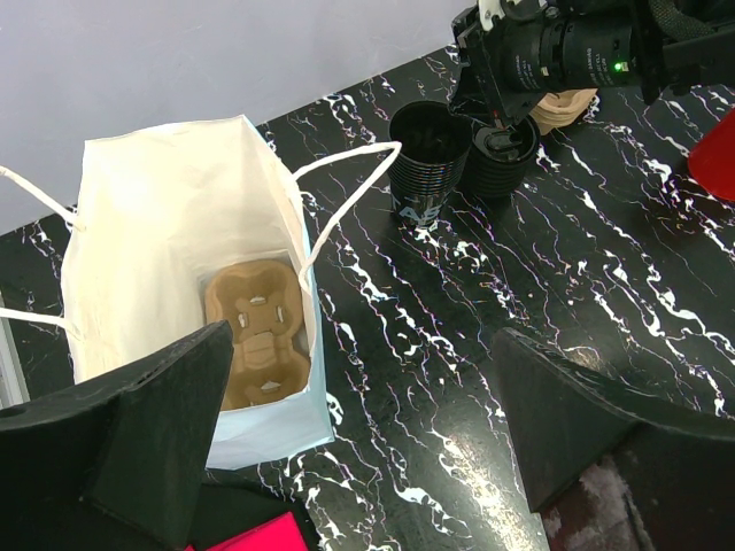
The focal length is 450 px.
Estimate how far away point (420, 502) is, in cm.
45.6
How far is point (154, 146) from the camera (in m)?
0.322
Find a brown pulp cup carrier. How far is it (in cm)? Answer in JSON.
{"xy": [256, 295], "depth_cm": 53.3}
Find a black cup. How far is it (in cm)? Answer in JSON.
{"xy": [427, 169], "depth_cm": 46.0}
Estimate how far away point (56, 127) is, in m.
0.499
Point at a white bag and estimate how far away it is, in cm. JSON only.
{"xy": [187, 200], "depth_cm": 38.5}
